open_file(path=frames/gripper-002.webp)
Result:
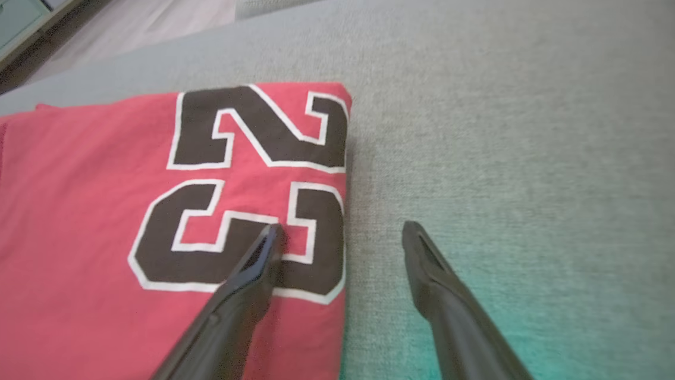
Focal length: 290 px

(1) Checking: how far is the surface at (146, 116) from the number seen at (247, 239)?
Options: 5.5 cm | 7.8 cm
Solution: 7.8 cm
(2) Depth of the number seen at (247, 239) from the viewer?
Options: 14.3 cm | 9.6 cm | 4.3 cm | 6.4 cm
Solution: 9.6 cm
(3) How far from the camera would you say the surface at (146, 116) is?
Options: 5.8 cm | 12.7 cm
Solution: 12.7 cm
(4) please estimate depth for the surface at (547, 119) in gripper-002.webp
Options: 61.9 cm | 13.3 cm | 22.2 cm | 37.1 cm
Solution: 13.3 cm
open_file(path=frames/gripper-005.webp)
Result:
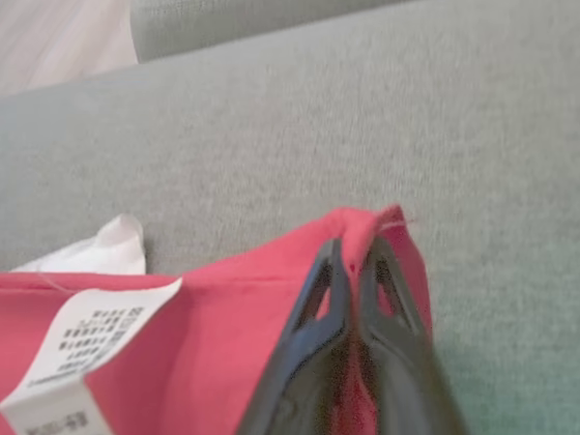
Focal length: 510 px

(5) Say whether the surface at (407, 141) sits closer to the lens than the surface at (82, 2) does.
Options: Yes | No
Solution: Yes
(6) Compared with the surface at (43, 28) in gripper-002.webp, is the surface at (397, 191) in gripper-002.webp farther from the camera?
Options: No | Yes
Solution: No
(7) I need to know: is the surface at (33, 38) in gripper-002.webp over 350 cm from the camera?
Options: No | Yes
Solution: No
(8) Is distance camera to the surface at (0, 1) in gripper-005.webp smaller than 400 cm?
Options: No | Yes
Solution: Yes
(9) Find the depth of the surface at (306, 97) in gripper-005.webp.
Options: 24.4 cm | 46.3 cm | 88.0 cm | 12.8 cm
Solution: 24.4 cm
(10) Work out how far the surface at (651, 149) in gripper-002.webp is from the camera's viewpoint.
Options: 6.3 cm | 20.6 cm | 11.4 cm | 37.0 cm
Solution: 11.4 cm
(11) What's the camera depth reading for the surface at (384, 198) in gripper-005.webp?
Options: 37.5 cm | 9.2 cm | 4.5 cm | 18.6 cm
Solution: 18.6 cm
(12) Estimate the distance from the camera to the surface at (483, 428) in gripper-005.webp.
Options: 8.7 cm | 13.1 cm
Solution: 13.1 cm
